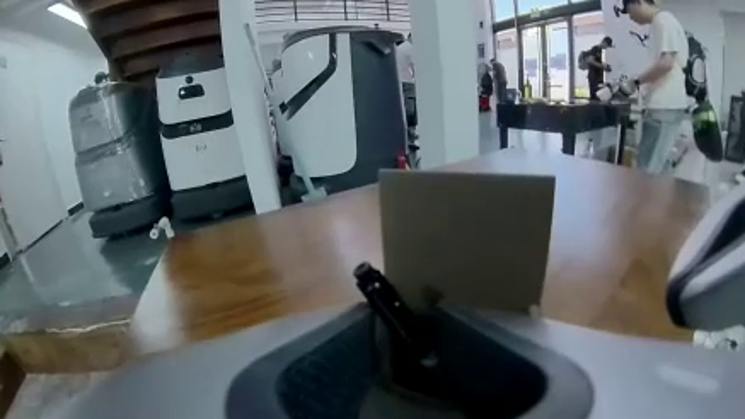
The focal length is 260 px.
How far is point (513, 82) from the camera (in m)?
6.753
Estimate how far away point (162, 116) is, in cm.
126.3
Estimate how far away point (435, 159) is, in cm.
123.7
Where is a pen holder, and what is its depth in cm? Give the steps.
Pixel: (466, 239)
Edge pixels: (382, 238), (549, 243)
Apparent size = √((549 − 382)² + (243 − 238)²) = 167 px
True size ≈ 8.1 cm
Distance = focal length × true size / apparent size = 260 × 8.1 / 167 = 12.6 cm
